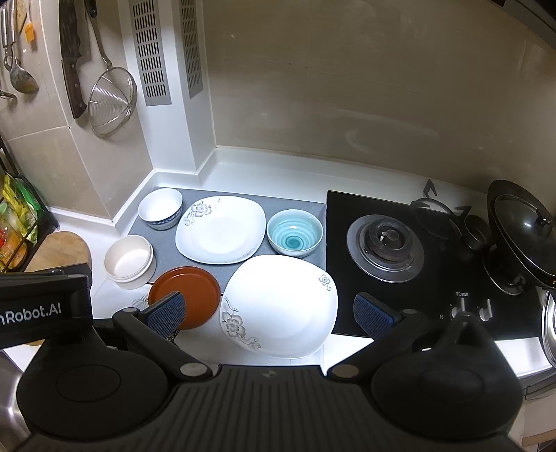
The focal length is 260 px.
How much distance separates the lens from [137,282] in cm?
49.3

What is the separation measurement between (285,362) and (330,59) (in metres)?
0.67

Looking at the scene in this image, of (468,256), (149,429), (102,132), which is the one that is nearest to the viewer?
(149,429)

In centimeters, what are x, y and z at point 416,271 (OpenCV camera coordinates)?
(34.1, 8.9, 53.0)

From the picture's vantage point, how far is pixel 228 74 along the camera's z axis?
59.8 centimetres

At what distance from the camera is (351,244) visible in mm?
586

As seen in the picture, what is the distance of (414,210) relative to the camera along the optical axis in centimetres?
66.3

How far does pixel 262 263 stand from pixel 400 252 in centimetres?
30.8

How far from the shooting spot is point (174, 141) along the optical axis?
62.7cm

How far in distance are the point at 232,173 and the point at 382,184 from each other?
1.520 feet

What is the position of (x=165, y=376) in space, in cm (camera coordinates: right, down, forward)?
(-2.5, 3.4, 5.1)

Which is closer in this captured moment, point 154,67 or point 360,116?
point 154,67

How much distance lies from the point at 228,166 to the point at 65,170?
0.49 m

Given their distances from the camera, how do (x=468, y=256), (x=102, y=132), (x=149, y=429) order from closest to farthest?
(x=149, y=429) < (x=102, y=132) < (x=468, y=256)

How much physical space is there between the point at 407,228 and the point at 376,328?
60.6cm

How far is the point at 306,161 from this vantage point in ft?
2.45

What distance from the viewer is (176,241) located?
0.55 meters

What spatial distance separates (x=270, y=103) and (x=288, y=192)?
257 mm

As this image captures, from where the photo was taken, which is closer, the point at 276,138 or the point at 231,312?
the point at 231,312

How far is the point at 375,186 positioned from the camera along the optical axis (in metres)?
0.73

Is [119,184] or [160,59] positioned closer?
[160,59]

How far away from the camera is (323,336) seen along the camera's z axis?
425mm

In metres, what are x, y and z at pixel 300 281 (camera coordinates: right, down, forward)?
(0.059, 0.096, 0.509)
